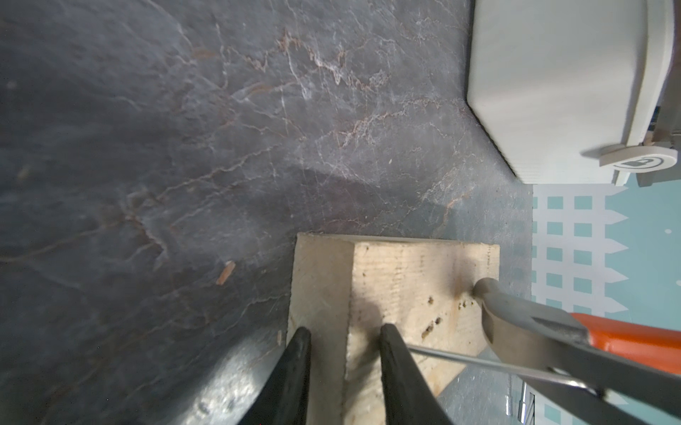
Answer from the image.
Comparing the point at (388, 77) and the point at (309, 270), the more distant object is the point at (388, 77).
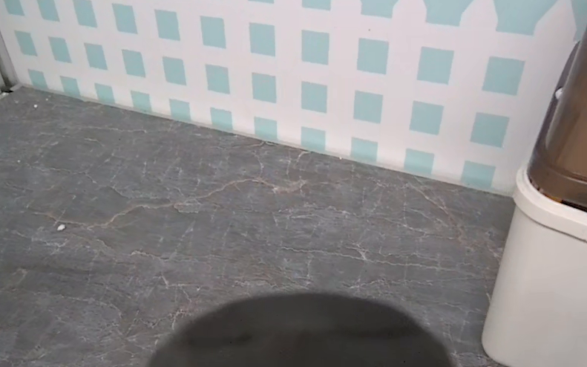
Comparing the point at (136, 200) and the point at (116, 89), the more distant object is the point at (116, 89).
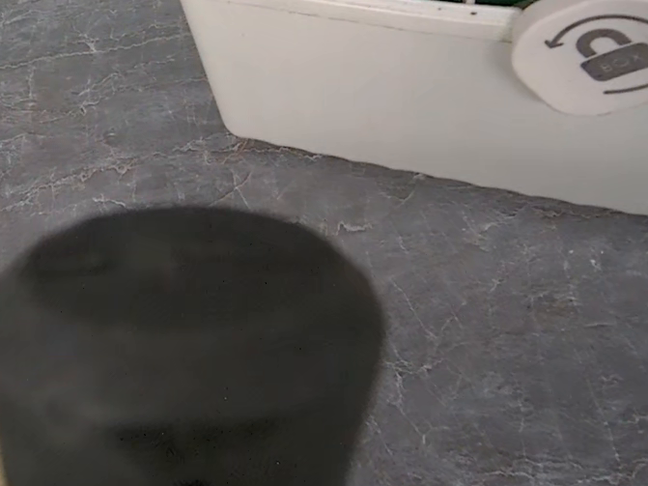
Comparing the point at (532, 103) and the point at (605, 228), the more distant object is the point at (605, 228).
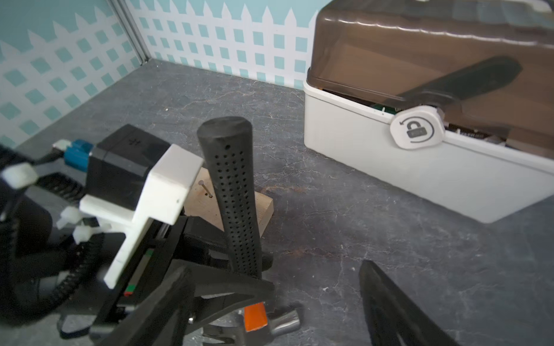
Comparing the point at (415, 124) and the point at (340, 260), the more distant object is the point at (340, 260).
